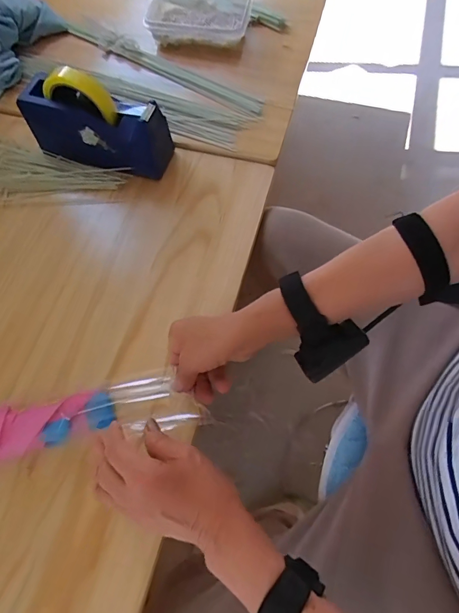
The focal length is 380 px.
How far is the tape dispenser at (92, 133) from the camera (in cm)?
55.0
